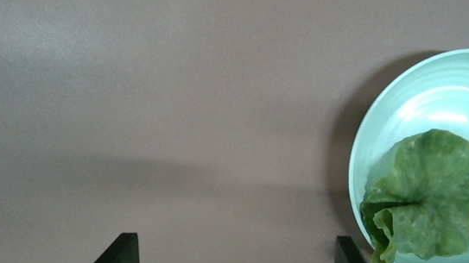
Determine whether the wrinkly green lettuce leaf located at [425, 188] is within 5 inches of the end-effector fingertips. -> No
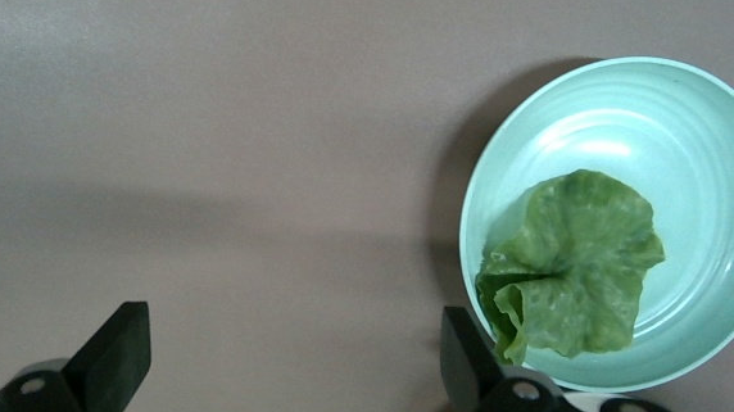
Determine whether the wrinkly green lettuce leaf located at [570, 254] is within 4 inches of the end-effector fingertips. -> No
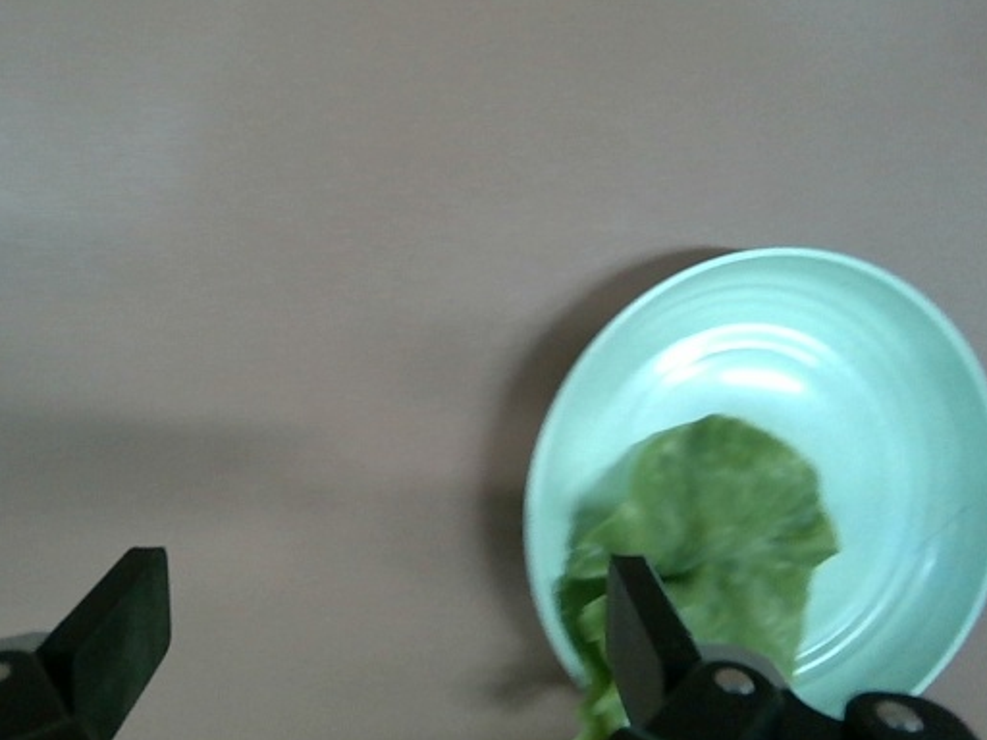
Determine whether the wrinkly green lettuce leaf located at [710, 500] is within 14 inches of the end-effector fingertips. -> Yes
